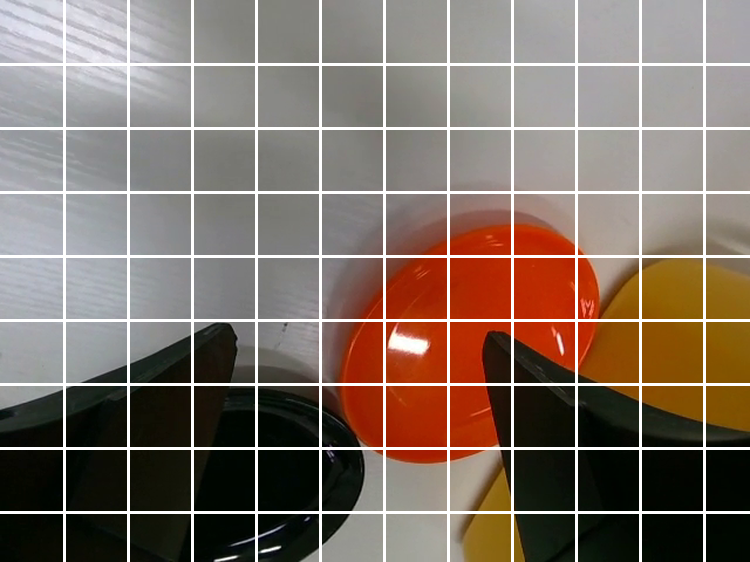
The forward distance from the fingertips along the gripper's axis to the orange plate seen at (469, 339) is 2.2 inches.
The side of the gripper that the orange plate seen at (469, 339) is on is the right.
